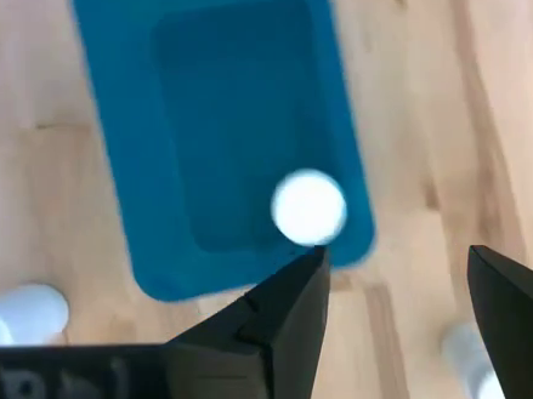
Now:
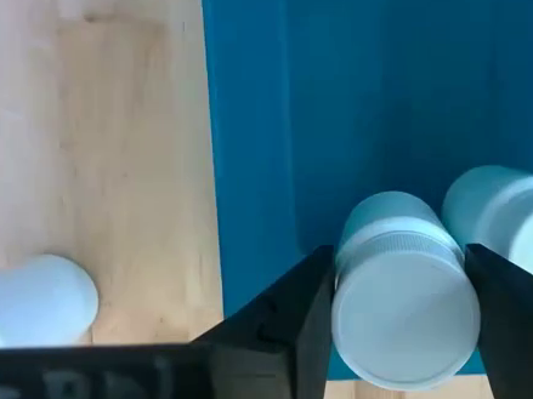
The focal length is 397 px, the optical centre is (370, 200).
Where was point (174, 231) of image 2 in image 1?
[114, 253]
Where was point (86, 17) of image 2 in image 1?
[38, 126]
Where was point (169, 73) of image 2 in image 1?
[97, 153]
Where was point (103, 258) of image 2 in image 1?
[68, 281]
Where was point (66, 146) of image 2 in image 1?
[33, 210]
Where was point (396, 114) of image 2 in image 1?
[247, 155]
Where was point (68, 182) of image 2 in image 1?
[38, 233]
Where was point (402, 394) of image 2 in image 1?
hidden
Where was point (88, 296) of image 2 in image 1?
[61, 307]
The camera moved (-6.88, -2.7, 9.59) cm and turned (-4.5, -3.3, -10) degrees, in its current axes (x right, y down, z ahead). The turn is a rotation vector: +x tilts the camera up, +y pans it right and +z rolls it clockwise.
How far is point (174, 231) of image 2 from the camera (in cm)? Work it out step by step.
In image 1: (114, 253)
Lens distortion: small
With the camera's turn undone = (114, 253) rotated by (4.5, 3.3, 10) degrees = (143, 179)
Shift in y = 179 - 231 = -52 px
Pixels from centre = 179 - 200 = -21 px
Depth = (focal length × move down - pixels from centre × move ahead) / shift = (397 × (-2.7) - (-21) × 9.59) / (-52) = (-1071.9 - (-201.39)) / (-52) = -870.51 / (-52) = 16.7 cm
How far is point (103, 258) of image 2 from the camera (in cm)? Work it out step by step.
In image 1: (68, 281)
Lens distortion: small
With the camera's turn undone = (68, 281) rotated by (4.5, 3.3, 10) degrees = (98, 198)
Shift in y = 198 - 258 = -60 px
Pixels from centre = 198 - 200 = -2 px
Depth = (focal length × move down - pixels from centre × move ahead) / shift = (397 × (-2.7) - (-2) × 9.59) / (-60) = (-1071.9 - (-19.18)) / (-60) = -1052.72 / (-60) = 17.5 cm
